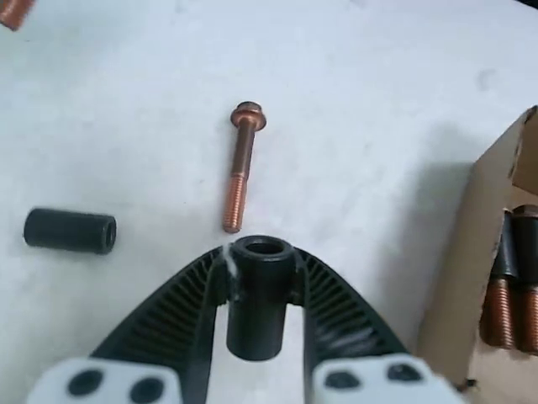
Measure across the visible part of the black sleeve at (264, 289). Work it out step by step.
Real size ≈ 4.2 cm
Edge pixels: (262, 236), (267, 360)
Size in the image = √((267 - 262)² + (360 - 236)²) = 124 px
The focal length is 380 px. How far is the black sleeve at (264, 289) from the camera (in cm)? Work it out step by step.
Depth = focal length × real size / size in the image = 380 × 4.2 / 124 = 12.9 cm
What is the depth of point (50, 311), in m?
0.165
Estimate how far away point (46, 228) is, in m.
0.173
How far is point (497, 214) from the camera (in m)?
0.171
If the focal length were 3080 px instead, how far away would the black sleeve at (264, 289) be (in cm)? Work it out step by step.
Depth = focal length × real size / size in the image = 3080 × 4.2 / 124 = 104.3 cm
